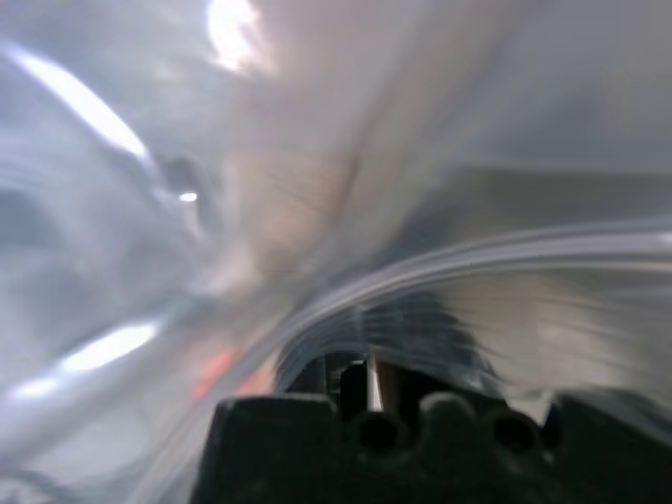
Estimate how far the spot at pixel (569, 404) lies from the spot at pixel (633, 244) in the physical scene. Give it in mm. 66
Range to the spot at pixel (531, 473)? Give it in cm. 5.2
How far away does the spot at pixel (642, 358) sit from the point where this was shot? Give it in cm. 9.6
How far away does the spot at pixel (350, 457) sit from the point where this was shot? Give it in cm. 5.4
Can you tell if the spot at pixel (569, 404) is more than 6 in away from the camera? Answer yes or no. no
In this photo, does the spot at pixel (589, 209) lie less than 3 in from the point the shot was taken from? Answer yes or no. no
